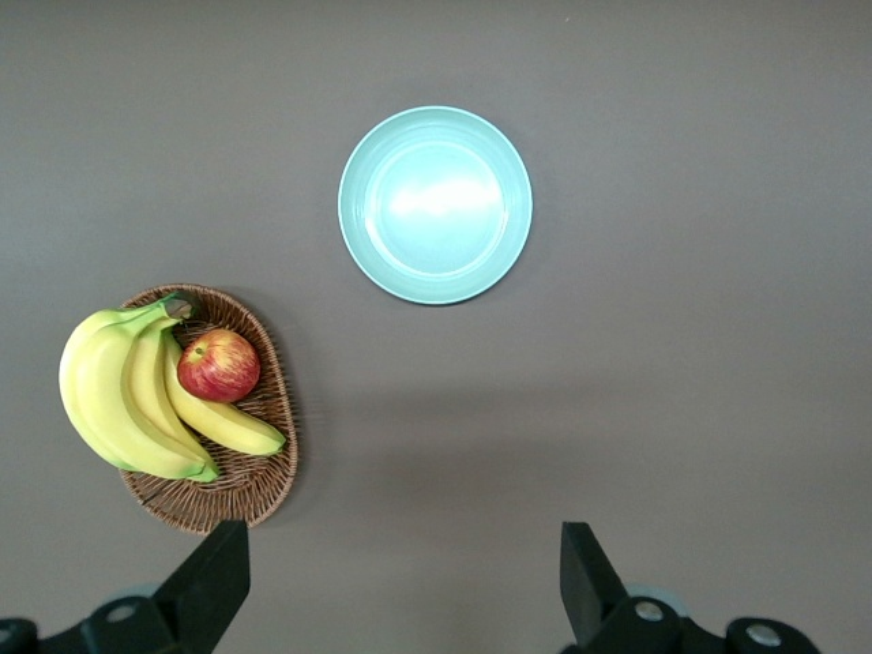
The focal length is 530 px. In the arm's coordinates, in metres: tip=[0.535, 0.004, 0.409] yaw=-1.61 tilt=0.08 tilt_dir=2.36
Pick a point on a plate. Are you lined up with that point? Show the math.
Plate: pixel (433, 187)
Where the gripper would land: (450, 334)
Error right in the picture ≈ -0.014 m
Error up in the picture ≈ 0.156 m
Picture right, in the arm's axes = (cos(yaw), sin(yaw)) = (cos(-1.61), sin(-1.61)) = (-0.039, -0.999)
Picture up, in the arm's axes = (-sin(yaw), cos(yaw)) = (0.999, -0.039)
Move = error right × picture right + error up × picture up = -0.014 × (-0.039, -0.999) + 0.156 × (0.999, -0.039) = (0.156, 0.008) m
Target = tip + move = (0.535, 0.004) + (0.156, 0.008) = (0.691, 0.012) m
Distance to move = √(0.156² + 0.008²) = 0.156 m
Lined up (within 0.02 m)? 0.156 ≥ 0.02, so no
